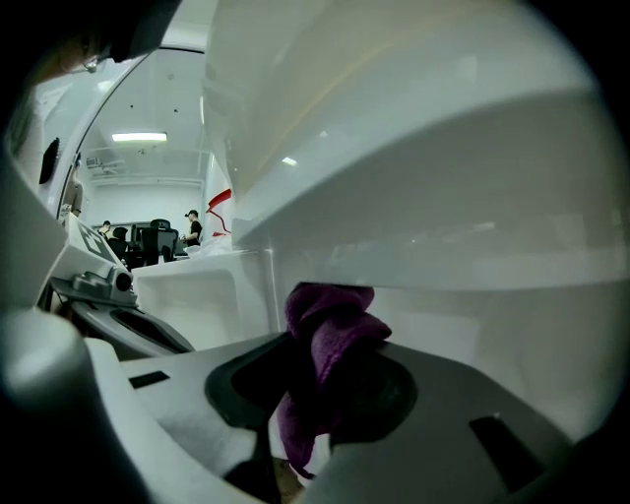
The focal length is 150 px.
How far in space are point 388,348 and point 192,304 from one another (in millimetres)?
246

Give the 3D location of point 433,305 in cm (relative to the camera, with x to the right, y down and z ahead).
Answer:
(15.9, 6.9, 16.4)

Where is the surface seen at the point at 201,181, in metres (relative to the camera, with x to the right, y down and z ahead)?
(-3.191, -2.041, 3.289)

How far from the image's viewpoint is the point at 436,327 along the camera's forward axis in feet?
0.52

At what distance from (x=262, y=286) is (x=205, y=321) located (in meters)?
0.14

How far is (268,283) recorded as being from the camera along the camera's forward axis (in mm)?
118

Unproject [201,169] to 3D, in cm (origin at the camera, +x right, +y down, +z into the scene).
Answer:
(-296.3, -220.2, 297.0)

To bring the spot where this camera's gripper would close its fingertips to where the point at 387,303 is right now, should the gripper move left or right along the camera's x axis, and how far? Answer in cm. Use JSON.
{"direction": "right", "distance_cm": 11.6}

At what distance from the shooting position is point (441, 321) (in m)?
0.15

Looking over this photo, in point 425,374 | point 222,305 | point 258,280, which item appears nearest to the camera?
point 425,374

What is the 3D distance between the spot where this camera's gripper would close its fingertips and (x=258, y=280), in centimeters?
5.3

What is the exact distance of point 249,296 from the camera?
12.0 cm

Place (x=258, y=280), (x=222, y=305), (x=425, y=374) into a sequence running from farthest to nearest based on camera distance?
(x=222, y=305)
(x=258, y=280)
(x=425, y=374)

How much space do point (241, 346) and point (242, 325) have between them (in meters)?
0.06

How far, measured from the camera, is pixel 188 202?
123.47 inches

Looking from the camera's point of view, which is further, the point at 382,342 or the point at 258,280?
the point at 258,280

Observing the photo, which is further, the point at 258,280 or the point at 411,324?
the point at 411,324

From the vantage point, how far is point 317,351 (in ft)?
0.25

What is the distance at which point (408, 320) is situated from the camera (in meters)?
0.19

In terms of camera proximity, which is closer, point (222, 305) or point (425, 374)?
point (425, 374)

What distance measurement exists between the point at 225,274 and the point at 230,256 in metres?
0.02

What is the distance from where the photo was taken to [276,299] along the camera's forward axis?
0.12 metres

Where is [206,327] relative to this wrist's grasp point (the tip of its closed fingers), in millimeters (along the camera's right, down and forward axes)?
(-151, 52, 66)

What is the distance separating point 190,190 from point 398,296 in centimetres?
495.9

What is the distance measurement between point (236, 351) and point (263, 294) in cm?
5.8

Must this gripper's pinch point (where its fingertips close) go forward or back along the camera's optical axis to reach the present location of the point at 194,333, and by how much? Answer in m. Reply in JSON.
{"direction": "forward", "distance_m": 0.071}

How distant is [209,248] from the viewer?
259 mm
